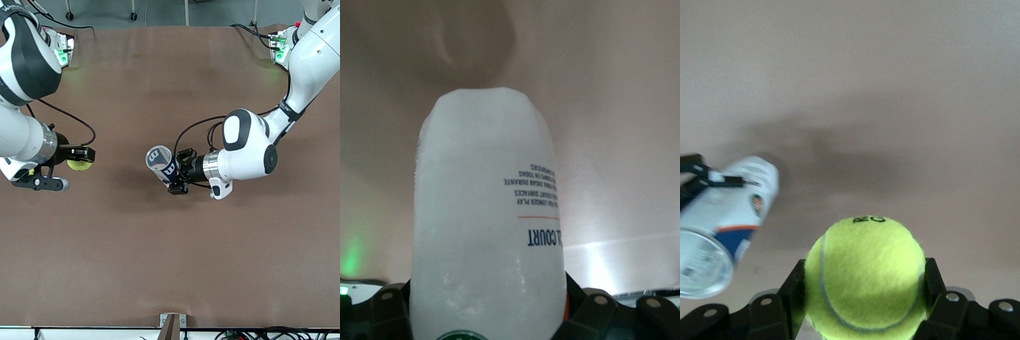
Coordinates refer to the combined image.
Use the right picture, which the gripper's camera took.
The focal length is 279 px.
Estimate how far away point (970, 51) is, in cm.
38.3
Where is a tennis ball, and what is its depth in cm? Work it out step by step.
Location: (865, 275)
Opposite edges: (804, 277), (924, 277)
Apparent size = 924 - 804 = 120 px
Physical size: about 5.9 cm
Distance = focal length * physical size / apparent size = 279 * 5.9 / 120 = 13.7 cm
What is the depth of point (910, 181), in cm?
46.3
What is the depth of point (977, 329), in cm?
10.2
